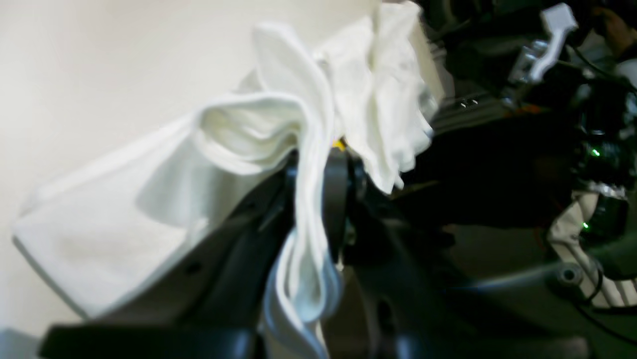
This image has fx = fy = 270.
0.07 m — is pixel (49, 220) closer than that to the camera?
Options: No | Yes
No

Estimate, in the real 3D scene, the distance from pixel (49, 220) to pixel (175, 74).
Options: 0.109 m | 0.154 m
0.109 m

I want to know how far pixel (26, 130) is from the camera.
Options: 0.124 m | 0.076 m
0.124 m

